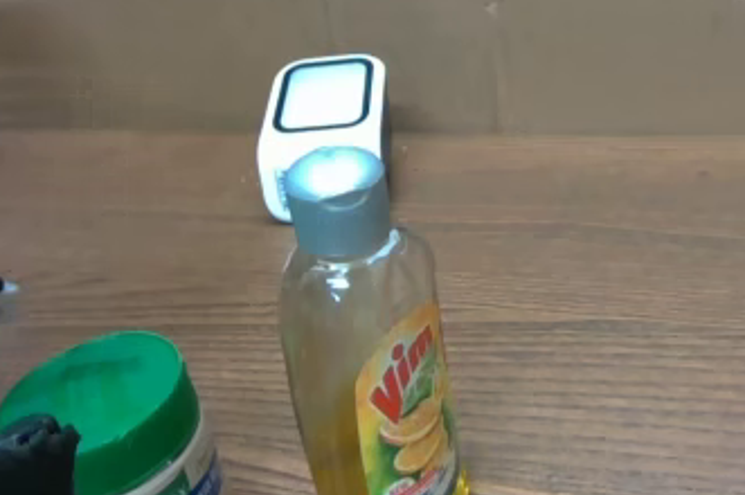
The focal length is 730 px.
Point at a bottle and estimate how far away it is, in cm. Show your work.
Location: (363, 349)
Edge pixels: (289, 376), (445, 352)
Apparent size = √((445 - 289)² + (376 - 352)²) = 158 px
True size ≈ 5.1 cm
Depth = focal length · true size / apparent size = 730 · 5.1 / 158 = 23.6 cm
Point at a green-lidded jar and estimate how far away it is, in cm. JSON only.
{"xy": [113, 390], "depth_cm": 25.3}
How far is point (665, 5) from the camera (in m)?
0.56
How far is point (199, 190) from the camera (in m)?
0.61
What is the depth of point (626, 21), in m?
0.57
